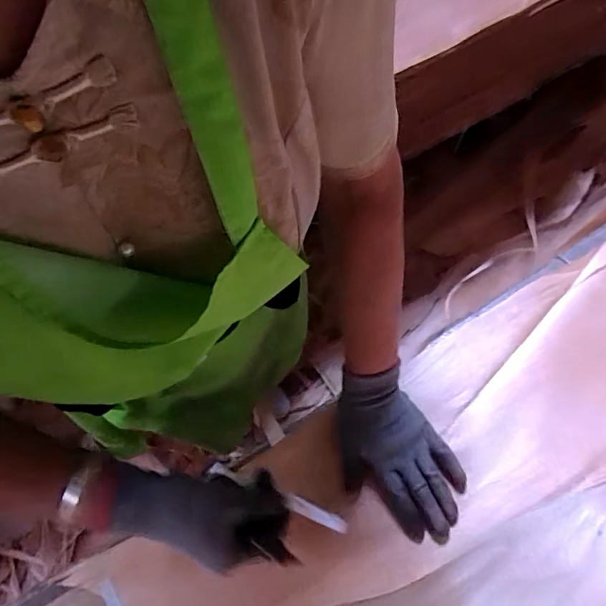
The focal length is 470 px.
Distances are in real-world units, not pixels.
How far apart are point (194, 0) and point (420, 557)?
1.630 feet

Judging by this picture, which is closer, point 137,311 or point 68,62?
point 68,62

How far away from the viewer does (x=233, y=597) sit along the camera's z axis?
0.455 meters

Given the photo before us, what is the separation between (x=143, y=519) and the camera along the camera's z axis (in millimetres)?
360

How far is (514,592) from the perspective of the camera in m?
0.462

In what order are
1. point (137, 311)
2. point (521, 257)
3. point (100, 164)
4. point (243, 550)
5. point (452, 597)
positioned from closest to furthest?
point (100, 164) → point (137, 311) → point (243, 550) → point (452, 597) → point (521, 257)

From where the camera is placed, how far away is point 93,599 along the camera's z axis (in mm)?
463

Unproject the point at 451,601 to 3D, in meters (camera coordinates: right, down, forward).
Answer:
(0.144, 0.290, 0.458)

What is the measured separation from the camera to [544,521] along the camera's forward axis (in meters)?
0.487

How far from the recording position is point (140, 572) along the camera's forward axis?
471 millimetres

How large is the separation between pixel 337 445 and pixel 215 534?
19.1 cm

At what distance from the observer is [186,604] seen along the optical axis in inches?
18.05

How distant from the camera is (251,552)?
38.0 centimetres

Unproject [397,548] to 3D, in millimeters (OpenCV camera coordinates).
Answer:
(95, 247, 475)

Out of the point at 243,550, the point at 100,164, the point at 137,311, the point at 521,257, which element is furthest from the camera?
the point at 521,257

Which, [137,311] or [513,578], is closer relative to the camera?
[137,311]

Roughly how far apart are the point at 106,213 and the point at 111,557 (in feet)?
1.274

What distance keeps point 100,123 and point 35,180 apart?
1.58 inches

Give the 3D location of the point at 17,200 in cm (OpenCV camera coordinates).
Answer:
(-13.2, -4.7, 21.8)

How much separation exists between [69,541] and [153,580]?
844 millimetres

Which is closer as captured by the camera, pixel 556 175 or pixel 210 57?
pixel 210 57

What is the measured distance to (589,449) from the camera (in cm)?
51.1

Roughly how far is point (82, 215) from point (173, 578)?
1.281 feet
